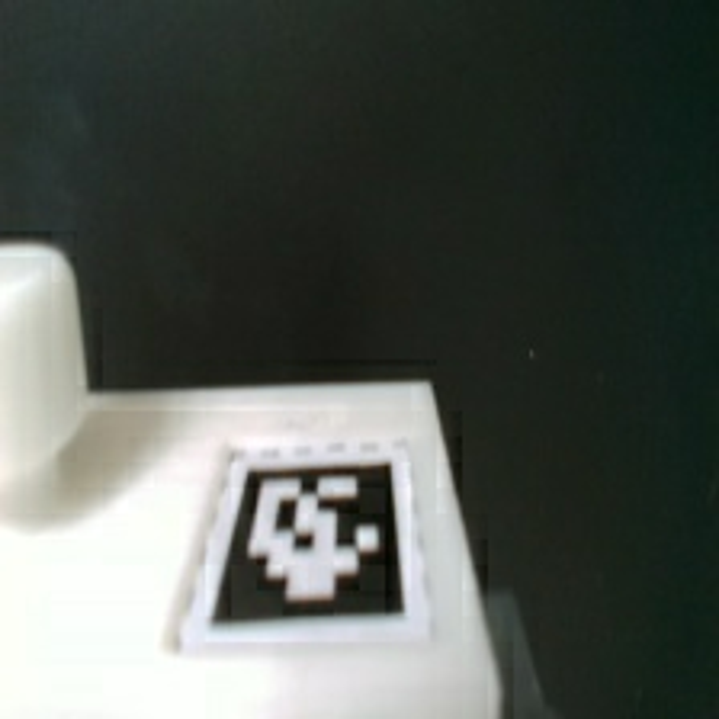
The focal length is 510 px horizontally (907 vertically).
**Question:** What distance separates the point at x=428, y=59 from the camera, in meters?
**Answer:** roughly 0.124 meters

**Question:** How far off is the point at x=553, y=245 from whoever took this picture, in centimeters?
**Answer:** roughly 13.3 centimeters

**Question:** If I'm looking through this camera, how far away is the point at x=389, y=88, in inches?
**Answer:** roughly 4.9 inches

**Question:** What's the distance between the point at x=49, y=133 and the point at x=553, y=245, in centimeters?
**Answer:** roughly 12.7 centimeters

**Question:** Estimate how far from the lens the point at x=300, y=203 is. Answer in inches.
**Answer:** roughly 5.0 inches

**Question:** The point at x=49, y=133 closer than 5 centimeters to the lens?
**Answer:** no

